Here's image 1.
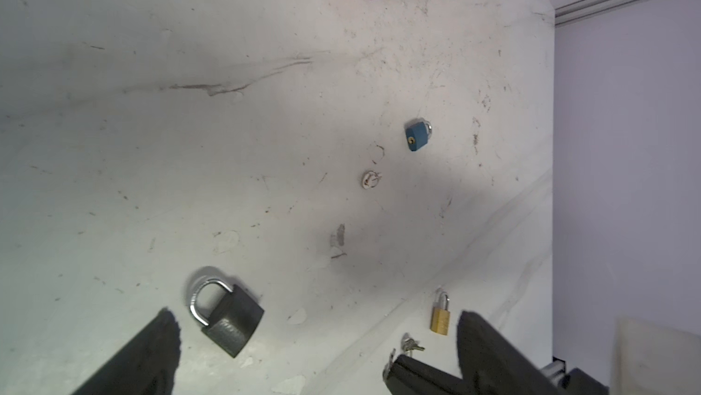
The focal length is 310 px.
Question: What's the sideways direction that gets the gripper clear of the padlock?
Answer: right

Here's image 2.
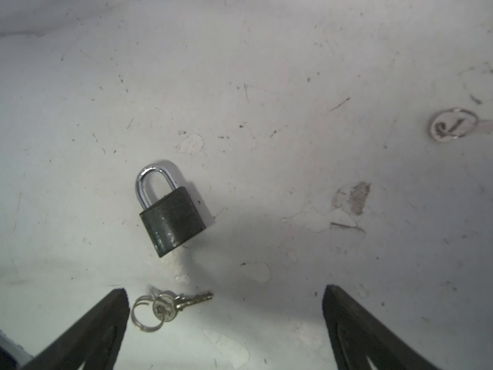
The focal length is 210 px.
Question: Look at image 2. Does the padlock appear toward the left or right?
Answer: left

